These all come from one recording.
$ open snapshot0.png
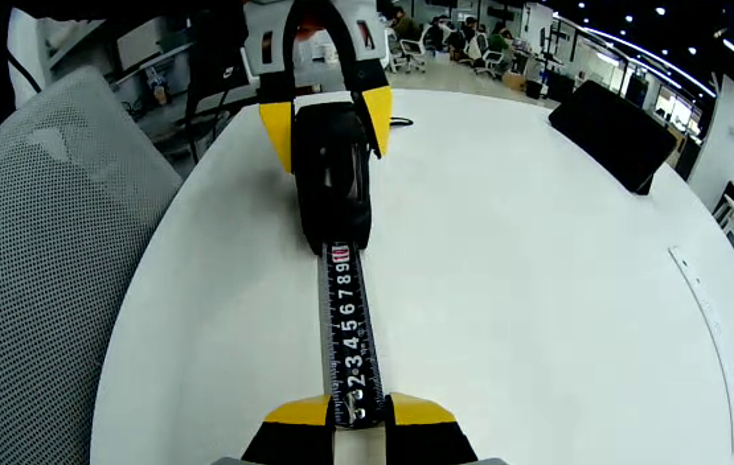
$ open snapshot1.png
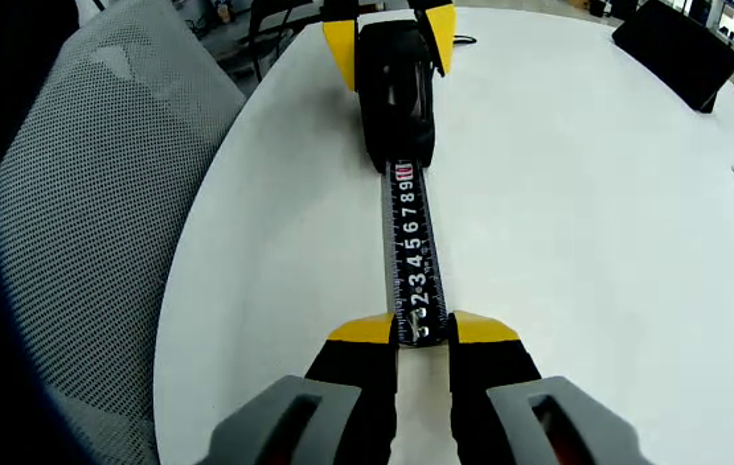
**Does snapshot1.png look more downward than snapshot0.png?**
yes

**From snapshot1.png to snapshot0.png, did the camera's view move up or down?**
up

